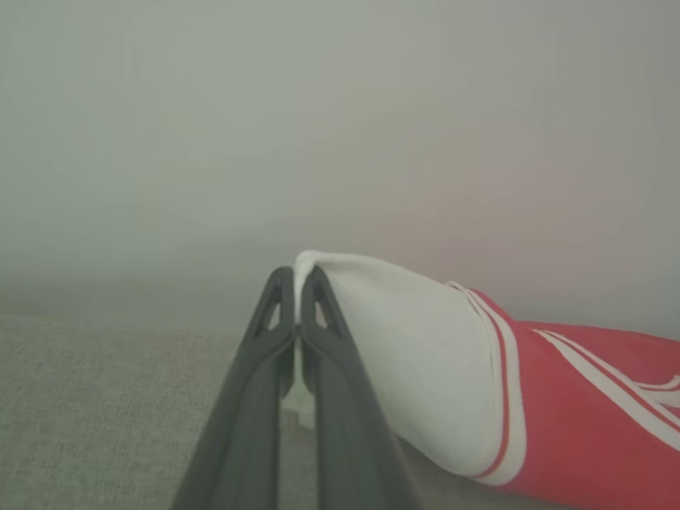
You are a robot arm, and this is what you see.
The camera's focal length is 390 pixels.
Tell me how far into the scene the spot at pixel x=6, y=25 sits, measured from the camera. In m, please.
Answer:
~0.22 m
How far from the camera would you say the spot at pixel x=527, y=303 is in m?
Answer:
~0.41 m
Along the viewing direction, how far away is the spot at pixel x=278, y=231 in m?
Answer:
~0.34 m
What's the straight distance from the spot at pixel x=27, y=138 over to the spot at pixel x=667, y=174 in m?
Answer:
~0.51 m
Give me the depth of the spot at pixel x=91, y=368. In m, please.
Answer:
~0.19 m
How much larger is the depth of the spot at pixel x=667, y=174 than that of the spot at pixel x=27, y=138 in m?
Answer:
~0.06 m
Estimate how far the spot at pixel x=160, y=13 lies from the spot at pixel x=527, y=303 in the physical scene. In m, please.
Answer:
~0.41 m
